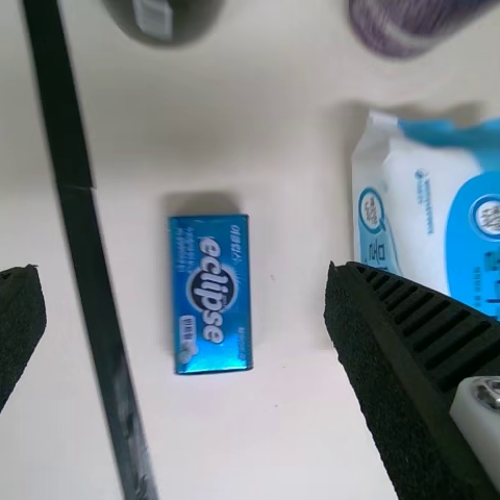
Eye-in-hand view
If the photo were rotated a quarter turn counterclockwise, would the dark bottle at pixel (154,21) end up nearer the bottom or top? bottom
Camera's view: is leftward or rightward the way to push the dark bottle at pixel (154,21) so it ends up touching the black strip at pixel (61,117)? leftward
